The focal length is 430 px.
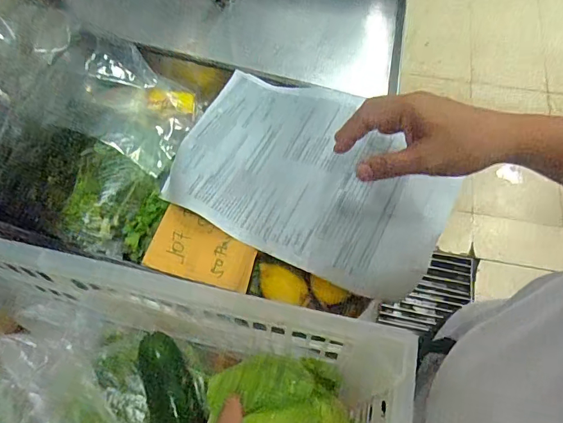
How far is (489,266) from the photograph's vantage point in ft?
4.493

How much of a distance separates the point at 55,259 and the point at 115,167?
0.216m

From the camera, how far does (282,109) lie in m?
0.563

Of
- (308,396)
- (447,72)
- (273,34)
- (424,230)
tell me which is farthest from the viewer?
(447,72)

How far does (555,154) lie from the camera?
34.5 cm

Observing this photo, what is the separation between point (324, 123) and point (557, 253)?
116.0cm

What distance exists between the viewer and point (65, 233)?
484mm

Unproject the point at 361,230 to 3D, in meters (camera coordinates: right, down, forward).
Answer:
(0.086, 0.021, 0.469)

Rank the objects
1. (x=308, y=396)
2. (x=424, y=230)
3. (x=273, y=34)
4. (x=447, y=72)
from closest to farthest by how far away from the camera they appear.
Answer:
(x=308, y=396), (x=424, y=230), (x=273, y=34), (x=447, y=72)

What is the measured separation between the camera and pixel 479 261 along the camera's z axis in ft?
4.511

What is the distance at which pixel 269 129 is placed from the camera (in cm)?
55.5

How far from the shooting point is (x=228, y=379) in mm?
330

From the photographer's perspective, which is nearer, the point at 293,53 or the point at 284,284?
the point at 284,284

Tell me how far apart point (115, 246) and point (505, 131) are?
405 millimetres

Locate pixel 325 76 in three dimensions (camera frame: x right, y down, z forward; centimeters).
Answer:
(8.7, -27.0, 86.4)

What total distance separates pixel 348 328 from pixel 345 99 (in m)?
0.334

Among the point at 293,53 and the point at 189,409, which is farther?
the point at 293,53

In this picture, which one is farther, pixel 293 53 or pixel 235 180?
pixel 293 53

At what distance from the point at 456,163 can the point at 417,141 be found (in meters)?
0.037

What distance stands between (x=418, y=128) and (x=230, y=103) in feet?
0.966

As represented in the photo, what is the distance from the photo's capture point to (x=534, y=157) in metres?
0.350

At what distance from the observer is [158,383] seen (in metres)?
0.345

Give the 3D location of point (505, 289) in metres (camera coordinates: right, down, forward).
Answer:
(0.692, 0.242, 1.339)
